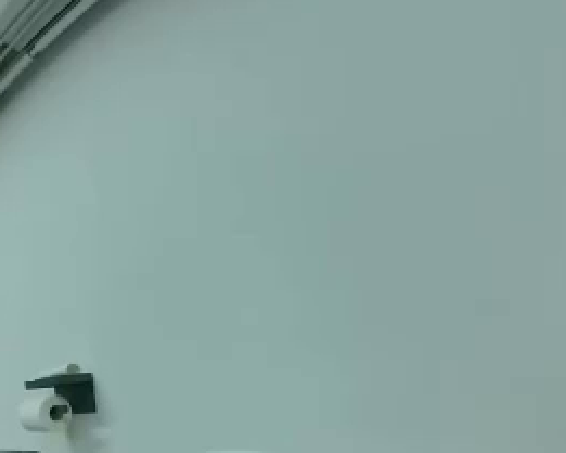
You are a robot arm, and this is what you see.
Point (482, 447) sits 35.9cm from the camera.
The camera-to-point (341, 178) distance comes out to 57.1cm.
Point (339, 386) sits 45.2cm from the camera.
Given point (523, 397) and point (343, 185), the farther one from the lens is point (343, 185).
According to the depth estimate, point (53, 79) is 114.0cm from the camera.
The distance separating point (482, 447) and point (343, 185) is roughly 45.5cm.
